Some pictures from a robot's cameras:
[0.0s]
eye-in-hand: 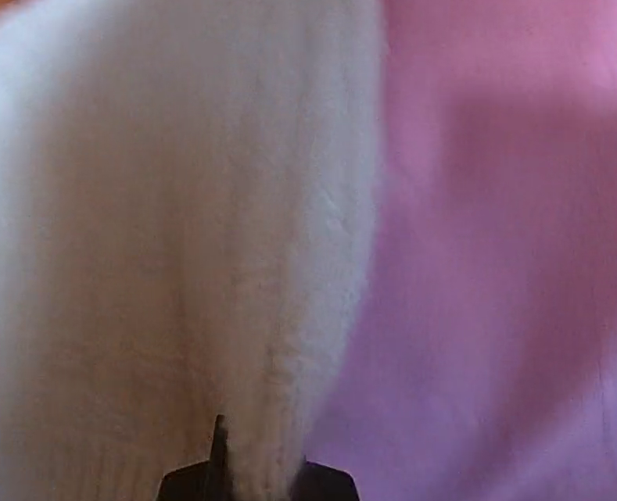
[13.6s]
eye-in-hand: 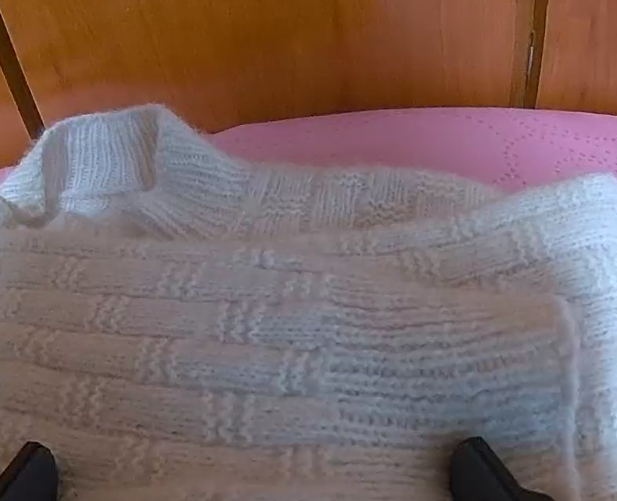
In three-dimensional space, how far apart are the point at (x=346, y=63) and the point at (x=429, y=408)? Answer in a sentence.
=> distance from the point at (x=346, y=63) to the point at (x=429, y=408) is roughly 268 mm
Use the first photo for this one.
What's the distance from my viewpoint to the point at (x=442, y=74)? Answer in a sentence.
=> By my estimate, the point at (x=442, y=74) is 148 mm from the camera.
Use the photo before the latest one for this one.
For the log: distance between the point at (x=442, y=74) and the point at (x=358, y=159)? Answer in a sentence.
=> The Euclidean distance from the point at (x=442, y=74) to the point at (x=358, y=159) measures 44 mm.
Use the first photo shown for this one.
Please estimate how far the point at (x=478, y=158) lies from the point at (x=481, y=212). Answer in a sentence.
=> The actual distance between the point at (x=478, y=158) and the point at (x=481, y=212) is close to 17 mm.
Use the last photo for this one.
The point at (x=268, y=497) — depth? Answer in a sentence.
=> The depth of the point at (x=268, y=497) is 90 mm.
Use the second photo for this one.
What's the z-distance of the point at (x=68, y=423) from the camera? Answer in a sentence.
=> The distance between the lens and the point at (x=68, y=423) is 107 mm.
